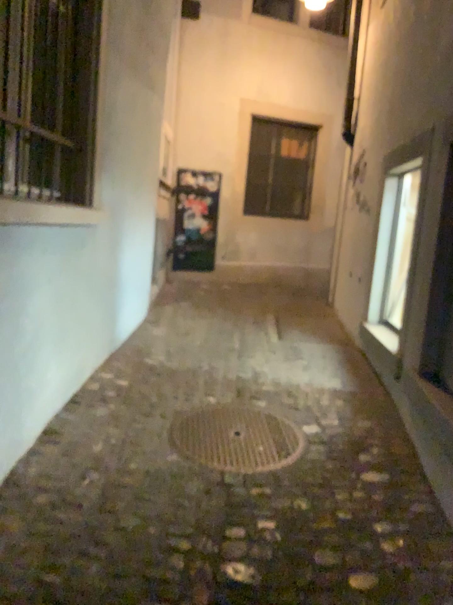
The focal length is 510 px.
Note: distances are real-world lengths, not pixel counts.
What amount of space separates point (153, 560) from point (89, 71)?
8.31 ft

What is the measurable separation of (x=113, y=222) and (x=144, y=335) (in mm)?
1020

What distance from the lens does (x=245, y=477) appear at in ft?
7.37

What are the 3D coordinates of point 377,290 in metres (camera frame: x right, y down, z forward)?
(1.16, -0.04, 3.92)

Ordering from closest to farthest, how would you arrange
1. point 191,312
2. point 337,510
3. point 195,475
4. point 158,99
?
point 337,510
point 195,475
point 158,99
point 191,312

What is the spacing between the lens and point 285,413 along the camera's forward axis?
9.60 feet

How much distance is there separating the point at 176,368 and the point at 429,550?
6.58 ft

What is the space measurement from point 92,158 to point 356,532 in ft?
7.67

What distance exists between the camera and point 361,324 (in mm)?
4328

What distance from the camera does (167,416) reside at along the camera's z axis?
2797mm

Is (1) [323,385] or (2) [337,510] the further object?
(1) [323,385]

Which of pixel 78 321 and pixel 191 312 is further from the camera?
pixel 191 312

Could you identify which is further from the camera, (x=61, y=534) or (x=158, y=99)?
(x=158, y=99)

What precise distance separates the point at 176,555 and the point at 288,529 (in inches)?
17.0

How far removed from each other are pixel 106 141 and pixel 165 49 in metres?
1.73

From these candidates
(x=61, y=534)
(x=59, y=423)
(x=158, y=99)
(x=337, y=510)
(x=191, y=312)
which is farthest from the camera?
(x=191, y=312)

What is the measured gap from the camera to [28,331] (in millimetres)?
2283

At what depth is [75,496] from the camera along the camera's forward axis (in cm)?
199

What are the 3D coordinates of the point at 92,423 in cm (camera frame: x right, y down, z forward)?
(-68, 65, 260)

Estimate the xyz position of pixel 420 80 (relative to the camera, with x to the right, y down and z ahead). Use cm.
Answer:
(115, -127, 302)

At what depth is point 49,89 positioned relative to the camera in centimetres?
248

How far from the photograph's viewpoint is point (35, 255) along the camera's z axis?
7.60 feet

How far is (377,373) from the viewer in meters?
3.48
